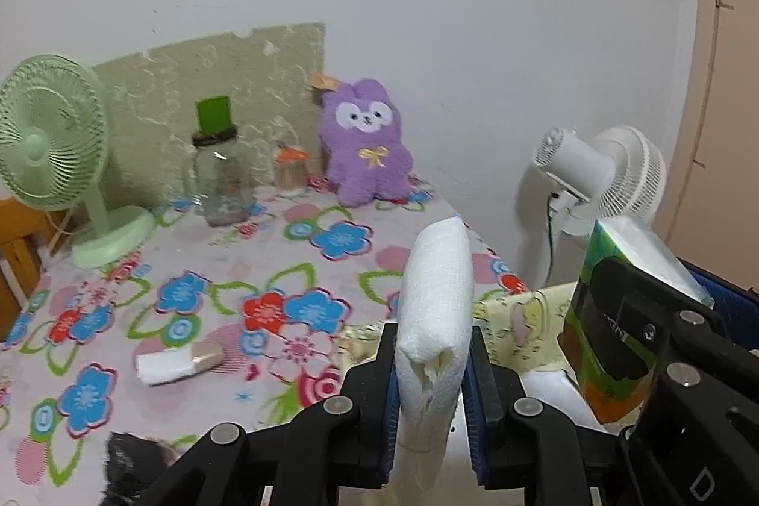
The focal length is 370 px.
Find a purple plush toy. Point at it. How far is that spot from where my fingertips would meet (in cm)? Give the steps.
Where the fingertips would meet: pixel (427, 336), depth ≈ 13.1 cm
Purple plush toy: pixel (368, 164), depth ≈ 55.1 cm
Forward = object depth − fingertip depth = 55.1 − 13.1 = 42.0 cm
Right of the fingertips ≈ -8.9 cm
Down from the fingertips ≈ -14.8 cm
Straight-line distance = √(forward² + right² + down²) = √(42.0² + (-8.9)² + (-14.8)²) = 45.4 cm
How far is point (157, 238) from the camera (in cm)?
47.0
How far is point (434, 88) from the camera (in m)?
0.678
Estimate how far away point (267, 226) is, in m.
0.507
